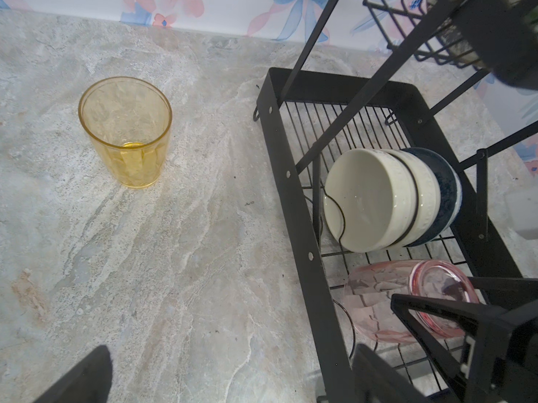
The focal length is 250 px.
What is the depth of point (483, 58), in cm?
12.3
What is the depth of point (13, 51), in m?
0.336
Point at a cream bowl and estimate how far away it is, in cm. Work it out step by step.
Location: (370, 187)
Opposite edges: (370, 149), (370, 250)
Apparent span = 250 - 149 = 101 px
Physical span: about 10.2 cm
Depth = focal length * physical span / apparent span = 250 * 10.2 / 101 = 25.2 cm
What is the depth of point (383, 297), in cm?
25.2
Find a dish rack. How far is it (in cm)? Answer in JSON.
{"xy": [324, 114], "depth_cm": 43.9}
